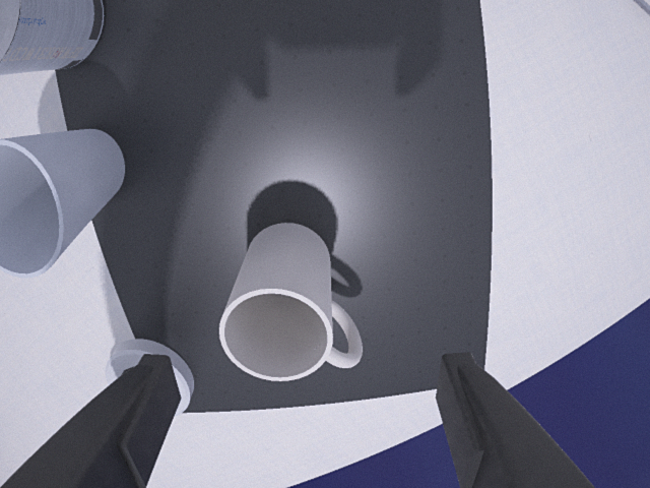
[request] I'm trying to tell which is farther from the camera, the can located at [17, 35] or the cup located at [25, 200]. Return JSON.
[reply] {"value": "cup"}
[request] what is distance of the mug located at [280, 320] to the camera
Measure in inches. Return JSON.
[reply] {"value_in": 12.4}
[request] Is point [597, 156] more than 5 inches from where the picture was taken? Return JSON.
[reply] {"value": true}
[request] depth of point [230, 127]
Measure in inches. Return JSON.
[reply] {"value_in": 11.6}
